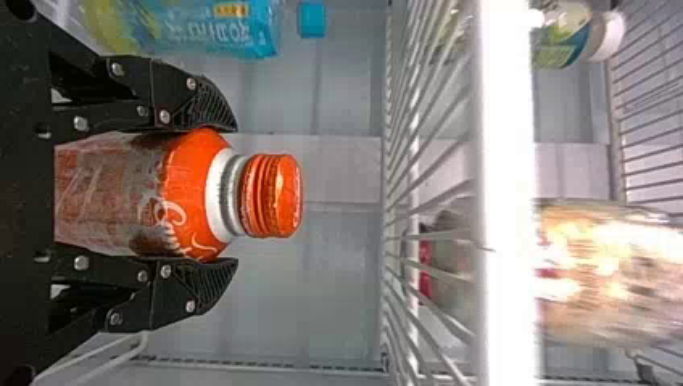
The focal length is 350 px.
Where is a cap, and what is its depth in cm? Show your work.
Pixel: (271, 197)
Endpoints: (270, 155), (270, 235)
Apparent size = 235 - 155 = 80 px
Actual size ≈ 3.6 cm
Depth = focal length · actual size / apparent size = 350 · 3.6 / 80 = 15.8 cm
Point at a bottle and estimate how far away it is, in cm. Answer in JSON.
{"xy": [161, 195], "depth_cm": 13.5}
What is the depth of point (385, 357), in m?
0.383
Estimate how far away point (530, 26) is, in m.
0.286
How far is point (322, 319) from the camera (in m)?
0.428
